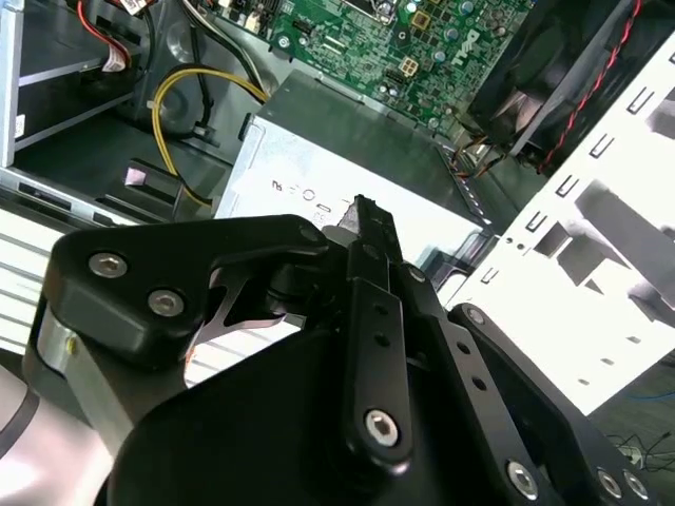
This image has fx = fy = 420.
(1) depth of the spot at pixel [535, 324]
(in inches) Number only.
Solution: 18.2
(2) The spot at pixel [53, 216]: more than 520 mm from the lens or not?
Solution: Nope.
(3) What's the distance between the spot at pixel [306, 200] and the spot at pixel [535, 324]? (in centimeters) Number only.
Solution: 35.5
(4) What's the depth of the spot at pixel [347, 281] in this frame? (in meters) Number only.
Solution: 0.103
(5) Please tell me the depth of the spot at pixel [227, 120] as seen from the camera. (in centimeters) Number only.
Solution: 35.3
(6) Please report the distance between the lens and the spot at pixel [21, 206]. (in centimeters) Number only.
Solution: 21.9
